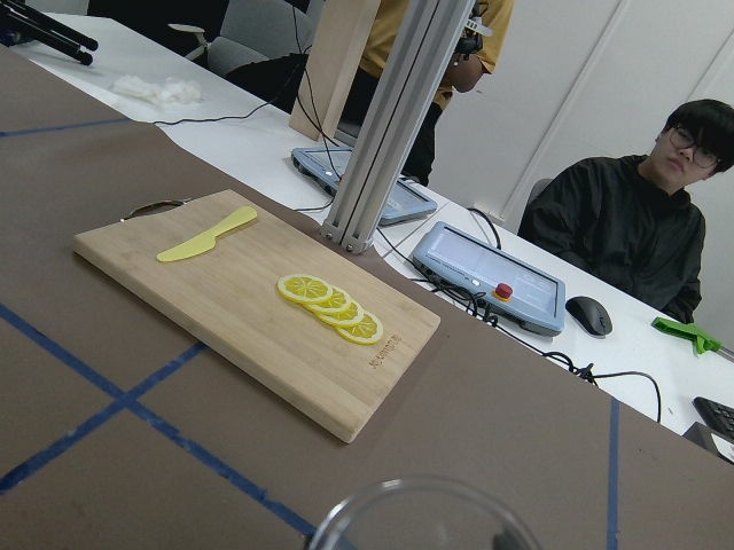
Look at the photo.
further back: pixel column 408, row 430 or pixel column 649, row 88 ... Pixel column 649, row 88
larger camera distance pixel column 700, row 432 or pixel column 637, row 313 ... Pixel column 637, row 313
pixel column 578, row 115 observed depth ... 2.30 meters
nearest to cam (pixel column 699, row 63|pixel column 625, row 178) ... Pixel column 625, row 178
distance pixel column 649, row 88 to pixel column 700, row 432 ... 1.86 meters
